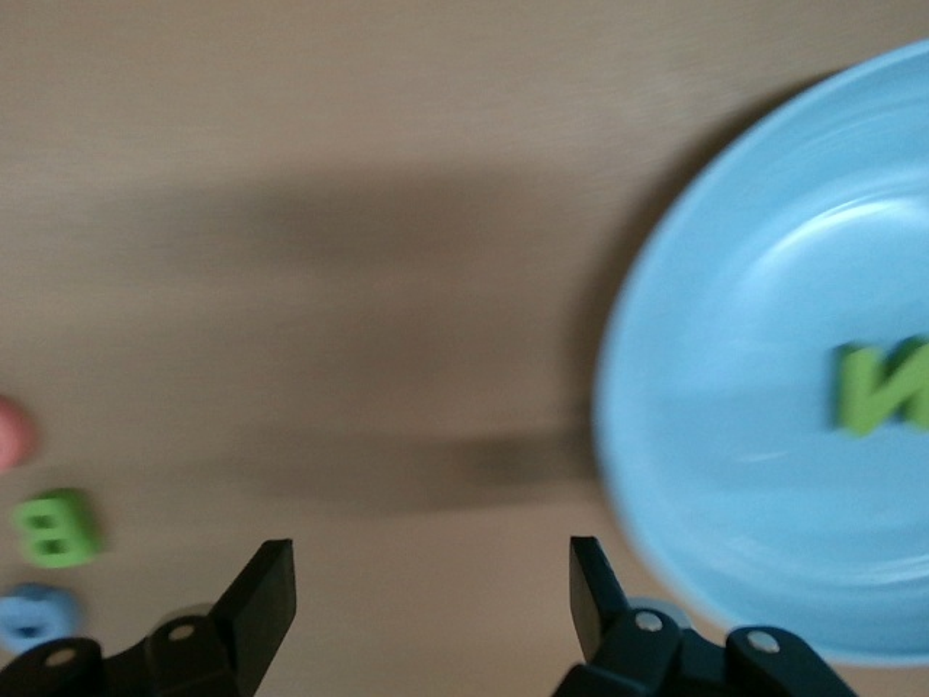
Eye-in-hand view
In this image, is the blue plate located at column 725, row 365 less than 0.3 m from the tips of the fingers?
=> Yes.
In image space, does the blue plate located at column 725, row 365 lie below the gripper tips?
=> No.
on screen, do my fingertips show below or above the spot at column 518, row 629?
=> Above.
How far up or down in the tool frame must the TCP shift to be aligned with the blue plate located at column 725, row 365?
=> Up 0.052 m.
